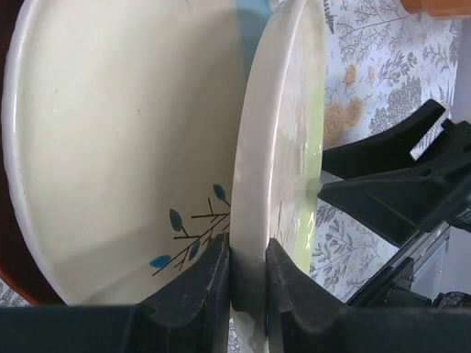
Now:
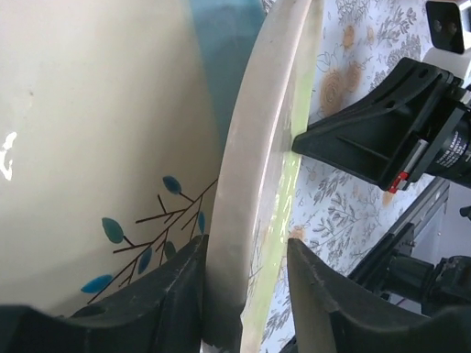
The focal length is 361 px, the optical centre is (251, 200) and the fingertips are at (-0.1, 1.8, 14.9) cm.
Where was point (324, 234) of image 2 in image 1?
[321, 259]
